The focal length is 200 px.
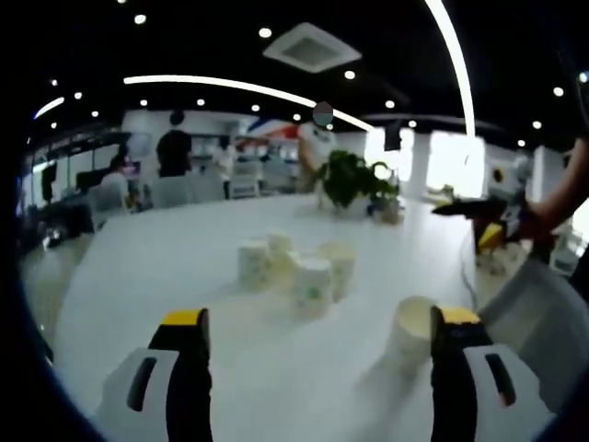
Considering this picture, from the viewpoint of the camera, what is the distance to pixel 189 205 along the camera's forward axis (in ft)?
2.920

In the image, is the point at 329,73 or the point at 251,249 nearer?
the point at 251,249

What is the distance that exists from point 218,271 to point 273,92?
12.713ft

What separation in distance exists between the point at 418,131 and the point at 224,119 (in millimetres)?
5158

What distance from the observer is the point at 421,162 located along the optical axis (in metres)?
4.389

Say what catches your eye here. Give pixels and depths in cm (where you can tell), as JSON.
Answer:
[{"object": "potted plant", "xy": [354, 180], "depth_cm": 78.1}, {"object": "white table", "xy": [167, 276], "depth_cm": 30.4}, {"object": "grey chair", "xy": [543, 313]}, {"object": "single cup", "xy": [411, 331], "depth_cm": 14.1}]

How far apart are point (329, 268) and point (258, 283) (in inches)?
5.24

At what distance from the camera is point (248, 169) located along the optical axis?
10.262 feet

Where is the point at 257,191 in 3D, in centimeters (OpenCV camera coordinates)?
(-89.0, -55.2, 295.1)

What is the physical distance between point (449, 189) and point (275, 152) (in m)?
4.524

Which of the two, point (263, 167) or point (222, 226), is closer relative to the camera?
point (222, 226)

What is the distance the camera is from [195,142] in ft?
12.739

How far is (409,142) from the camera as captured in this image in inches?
178.52

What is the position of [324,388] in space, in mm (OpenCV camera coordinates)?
(11, 173, 157)

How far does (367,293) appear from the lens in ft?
1.114

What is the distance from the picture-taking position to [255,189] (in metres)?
2.927

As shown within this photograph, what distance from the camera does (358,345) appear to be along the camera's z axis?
22.0 centimetres

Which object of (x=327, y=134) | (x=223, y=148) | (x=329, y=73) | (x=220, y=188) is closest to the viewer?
(x=220, y=188)
